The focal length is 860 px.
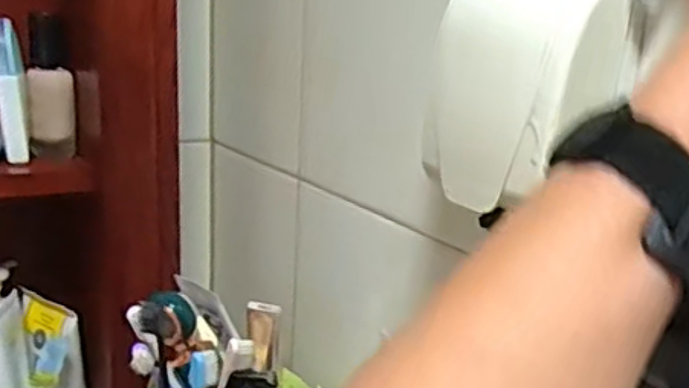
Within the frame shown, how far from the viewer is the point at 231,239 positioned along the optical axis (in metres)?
0.823

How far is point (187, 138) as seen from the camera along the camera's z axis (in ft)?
2.606

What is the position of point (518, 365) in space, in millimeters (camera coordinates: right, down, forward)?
(50, 50, 241)

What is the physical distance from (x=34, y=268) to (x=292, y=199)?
0.907ft

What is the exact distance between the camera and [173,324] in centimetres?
61.5

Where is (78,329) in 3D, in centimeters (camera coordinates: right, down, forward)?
(-21.8, 11.2, 70.6)

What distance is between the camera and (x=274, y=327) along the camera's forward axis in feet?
2.214

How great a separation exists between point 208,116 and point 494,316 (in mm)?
599

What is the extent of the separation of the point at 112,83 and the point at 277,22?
13.5cm

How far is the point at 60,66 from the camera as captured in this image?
0.686 metres

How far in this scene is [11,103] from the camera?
650 millimetres

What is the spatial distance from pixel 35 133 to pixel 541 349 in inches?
21.00

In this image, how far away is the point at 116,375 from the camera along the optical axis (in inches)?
27.36

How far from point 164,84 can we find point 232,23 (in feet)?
0.426

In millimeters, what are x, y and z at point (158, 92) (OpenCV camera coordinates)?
(-140, -75, 666)

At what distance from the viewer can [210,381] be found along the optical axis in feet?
1.894

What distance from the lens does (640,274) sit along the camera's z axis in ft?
0.836
